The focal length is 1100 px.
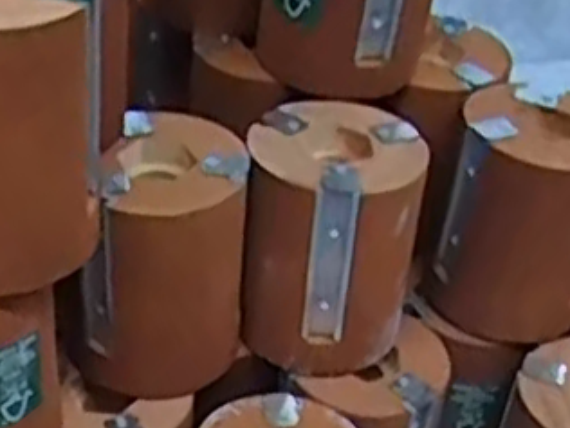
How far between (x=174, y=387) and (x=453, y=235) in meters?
0.153

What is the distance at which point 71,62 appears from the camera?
0.338 metres

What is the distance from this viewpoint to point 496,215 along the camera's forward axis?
499 millimetres

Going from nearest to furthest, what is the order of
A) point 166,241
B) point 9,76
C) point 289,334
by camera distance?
point 9,76 < point 166,241 < point 289,334

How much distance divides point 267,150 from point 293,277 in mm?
55

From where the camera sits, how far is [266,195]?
45.9 cm

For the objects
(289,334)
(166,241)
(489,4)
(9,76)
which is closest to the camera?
(9,76)

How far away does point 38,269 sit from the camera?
370 millimetres

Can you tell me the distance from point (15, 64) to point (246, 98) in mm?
203

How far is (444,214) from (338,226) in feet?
0.307

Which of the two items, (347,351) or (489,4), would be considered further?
(489,4)

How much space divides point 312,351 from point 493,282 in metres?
0.093

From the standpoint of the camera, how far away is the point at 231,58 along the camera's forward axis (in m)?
0.525

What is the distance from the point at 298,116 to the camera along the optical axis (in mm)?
487

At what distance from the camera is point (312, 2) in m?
0.475

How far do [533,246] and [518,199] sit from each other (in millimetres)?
28

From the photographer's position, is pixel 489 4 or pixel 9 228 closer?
pixel 9 228

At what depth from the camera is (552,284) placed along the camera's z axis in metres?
0.513

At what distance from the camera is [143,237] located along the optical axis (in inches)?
17.00

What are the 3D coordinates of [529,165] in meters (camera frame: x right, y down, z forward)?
(0.104, -0.020, 0.474)

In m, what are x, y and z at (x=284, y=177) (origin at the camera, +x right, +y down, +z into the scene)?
(0.000, -0.015, 0.454)

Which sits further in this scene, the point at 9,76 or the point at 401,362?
the point at 401,362

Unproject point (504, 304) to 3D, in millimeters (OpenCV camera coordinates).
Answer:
(104, 43, 524)
